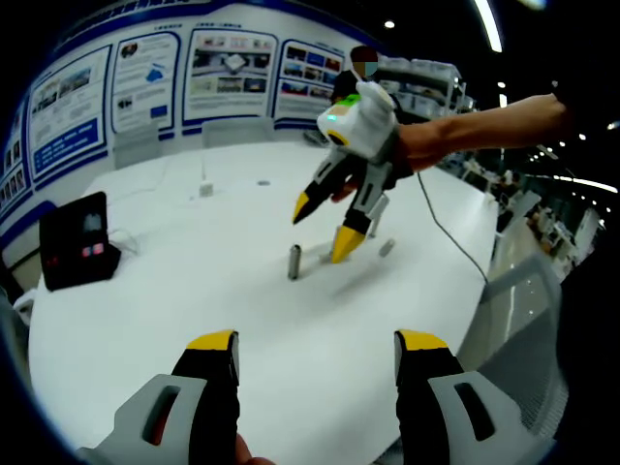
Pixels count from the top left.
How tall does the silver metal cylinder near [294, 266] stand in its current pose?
Approx. 0.055 m

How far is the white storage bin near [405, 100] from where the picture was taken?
Approx. 2.029 m

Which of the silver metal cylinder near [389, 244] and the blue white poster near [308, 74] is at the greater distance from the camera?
The blue white poster

